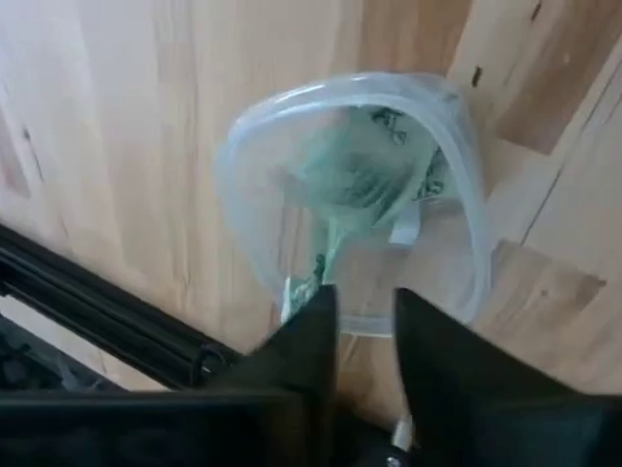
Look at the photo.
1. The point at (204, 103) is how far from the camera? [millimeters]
roughly 208mm
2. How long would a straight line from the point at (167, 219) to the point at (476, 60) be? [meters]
roughly 0.203m
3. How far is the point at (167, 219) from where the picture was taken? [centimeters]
roughly 27.2cm
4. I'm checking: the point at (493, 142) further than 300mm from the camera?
no
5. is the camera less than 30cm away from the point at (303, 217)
yes
